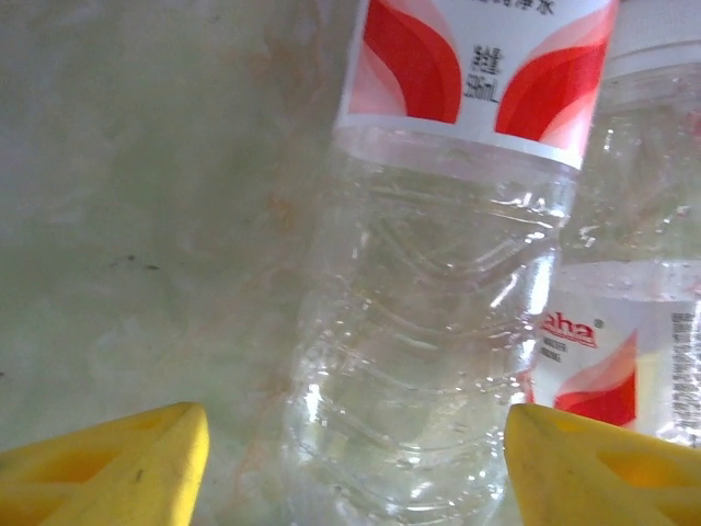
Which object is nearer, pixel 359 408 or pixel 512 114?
pixel 512 114

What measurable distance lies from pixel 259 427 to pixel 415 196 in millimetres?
101

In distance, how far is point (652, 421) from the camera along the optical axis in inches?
3.89

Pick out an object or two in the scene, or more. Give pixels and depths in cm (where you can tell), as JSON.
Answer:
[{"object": "clear bottle", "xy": [428, 330]}, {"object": "table", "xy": [131, 218], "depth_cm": 14.7}]

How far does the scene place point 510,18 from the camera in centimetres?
8.4

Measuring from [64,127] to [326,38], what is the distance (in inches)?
3.66

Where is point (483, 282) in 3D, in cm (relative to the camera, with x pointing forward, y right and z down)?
(15.4, 4.8, 0.7)

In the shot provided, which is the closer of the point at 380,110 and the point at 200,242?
the point at 380,110

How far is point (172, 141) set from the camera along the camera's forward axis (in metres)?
0.14

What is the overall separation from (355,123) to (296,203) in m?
0.06

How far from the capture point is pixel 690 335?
95 millimetres

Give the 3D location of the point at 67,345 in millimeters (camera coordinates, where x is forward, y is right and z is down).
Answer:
(152, -101, 30)

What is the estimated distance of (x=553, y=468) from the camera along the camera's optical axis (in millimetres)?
72

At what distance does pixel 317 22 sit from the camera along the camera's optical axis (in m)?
0.14

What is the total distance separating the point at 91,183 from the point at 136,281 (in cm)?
3.6

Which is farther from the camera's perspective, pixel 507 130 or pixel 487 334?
pixel 487 334

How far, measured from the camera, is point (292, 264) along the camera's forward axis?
15.2 cm

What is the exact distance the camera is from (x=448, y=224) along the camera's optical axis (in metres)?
0.15
